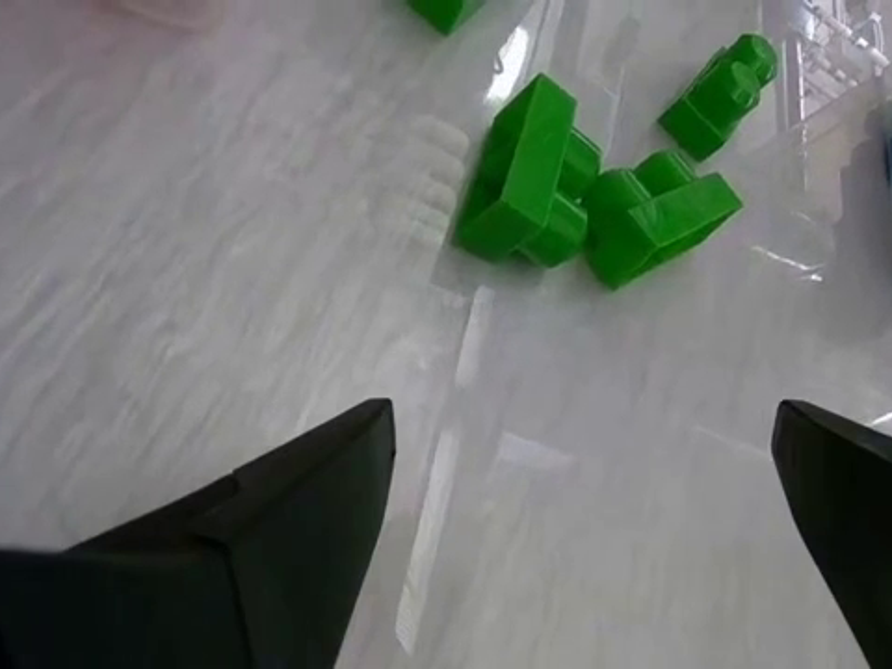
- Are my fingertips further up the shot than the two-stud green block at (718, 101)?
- No.
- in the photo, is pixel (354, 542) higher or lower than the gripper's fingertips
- Lower.
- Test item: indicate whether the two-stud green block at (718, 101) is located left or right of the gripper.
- Right.
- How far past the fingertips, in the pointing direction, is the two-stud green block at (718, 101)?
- Roughly 8.1 in.
